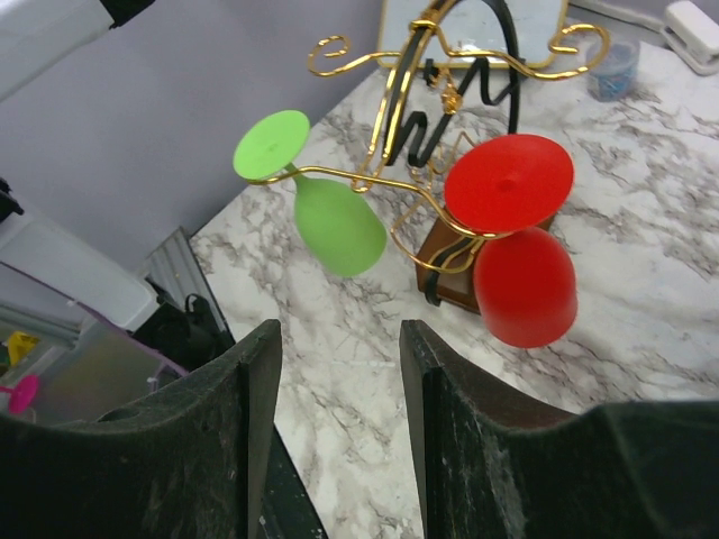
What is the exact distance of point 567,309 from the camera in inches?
13.41

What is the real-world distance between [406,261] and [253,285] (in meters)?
0.258

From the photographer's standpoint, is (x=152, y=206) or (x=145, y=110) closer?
(x=145, y=110)

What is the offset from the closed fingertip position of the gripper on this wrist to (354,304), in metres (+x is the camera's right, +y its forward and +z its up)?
(-0.003, 0.453, -0.027)

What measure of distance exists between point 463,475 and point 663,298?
18.62 inches

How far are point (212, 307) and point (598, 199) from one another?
579 millimetres

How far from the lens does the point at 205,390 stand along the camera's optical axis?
0.282 ft

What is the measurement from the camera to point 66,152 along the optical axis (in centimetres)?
67.2

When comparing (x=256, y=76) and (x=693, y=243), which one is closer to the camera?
(x=693, y=243)

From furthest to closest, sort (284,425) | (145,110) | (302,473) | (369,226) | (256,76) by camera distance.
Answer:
1. (256,76)
2. (145,110)
3. (284,425)
4. (302,473)
5. (369,226)

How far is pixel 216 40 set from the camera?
680 mm

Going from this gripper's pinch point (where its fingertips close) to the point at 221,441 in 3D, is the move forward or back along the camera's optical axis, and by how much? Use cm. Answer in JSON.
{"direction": "back", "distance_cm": 6.9}

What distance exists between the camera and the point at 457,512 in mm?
73

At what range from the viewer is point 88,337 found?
2.734ft

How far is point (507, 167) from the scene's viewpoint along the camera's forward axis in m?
0.267

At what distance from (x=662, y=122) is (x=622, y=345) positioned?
28.2 cm

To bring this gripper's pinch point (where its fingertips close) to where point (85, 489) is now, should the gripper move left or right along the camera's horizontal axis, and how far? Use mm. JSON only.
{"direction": "left", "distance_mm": 22}

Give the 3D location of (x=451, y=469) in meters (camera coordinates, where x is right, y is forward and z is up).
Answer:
(0.015, 0.076, -0.034)

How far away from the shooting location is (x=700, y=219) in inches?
18.03

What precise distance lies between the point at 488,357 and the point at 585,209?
8.29 inches

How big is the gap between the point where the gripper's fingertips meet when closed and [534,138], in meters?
0.192

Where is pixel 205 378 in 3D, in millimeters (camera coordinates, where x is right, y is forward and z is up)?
(-33, 93, -23)

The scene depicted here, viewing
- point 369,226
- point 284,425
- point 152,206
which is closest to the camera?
point 369,226

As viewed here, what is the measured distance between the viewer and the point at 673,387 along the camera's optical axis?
405 mm

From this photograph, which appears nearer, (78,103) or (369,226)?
(369,226)

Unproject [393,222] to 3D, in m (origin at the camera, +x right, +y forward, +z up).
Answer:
(0.046, 0.633, 0.069)

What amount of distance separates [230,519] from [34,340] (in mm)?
1046
